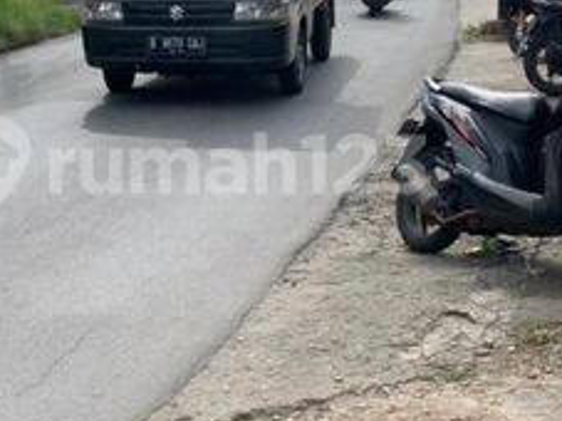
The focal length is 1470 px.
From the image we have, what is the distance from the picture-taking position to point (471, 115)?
7448mm

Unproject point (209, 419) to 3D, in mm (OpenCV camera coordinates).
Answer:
(-257, 744, 5263)

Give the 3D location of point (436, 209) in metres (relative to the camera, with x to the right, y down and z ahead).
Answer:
(0.78, -0.01, 7.50)

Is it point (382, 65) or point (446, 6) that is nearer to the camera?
point (382, 65)

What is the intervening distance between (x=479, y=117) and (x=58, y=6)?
14332mm

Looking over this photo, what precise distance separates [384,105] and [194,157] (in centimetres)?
304

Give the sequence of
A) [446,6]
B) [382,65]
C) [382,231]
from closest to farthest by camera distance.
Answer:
[382,231] → [382,65] → [446,6]

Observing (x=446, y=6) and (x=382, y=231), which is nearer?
(x=382, y=231)

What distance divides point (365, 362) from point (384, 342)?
0.27m

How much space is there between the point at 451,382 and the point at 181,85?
8460 millimetres

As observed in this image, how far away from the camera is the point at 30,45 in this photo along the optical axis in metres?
18.6

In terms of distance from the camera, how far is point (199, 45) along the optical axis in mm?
12318

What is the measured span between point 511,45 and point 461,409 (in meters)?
11.1

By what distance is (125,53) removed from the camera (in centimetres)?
1250

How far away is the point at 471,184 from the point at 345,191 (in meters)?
2.00

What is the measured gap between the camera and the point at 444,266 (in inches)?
293

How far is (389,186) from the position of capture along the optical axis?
30.7ft

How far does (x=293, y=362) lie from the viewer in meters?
5.92

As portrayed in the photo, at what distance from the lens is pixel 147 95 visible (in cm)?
1317

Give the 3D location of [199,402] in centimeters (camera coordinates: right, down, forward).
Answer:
(-30, 70, 543)

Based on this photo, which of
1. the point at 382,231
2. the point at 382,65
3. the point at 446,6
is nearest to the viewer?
the point at 382,231

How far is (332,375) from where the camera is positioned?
5777 millimetres
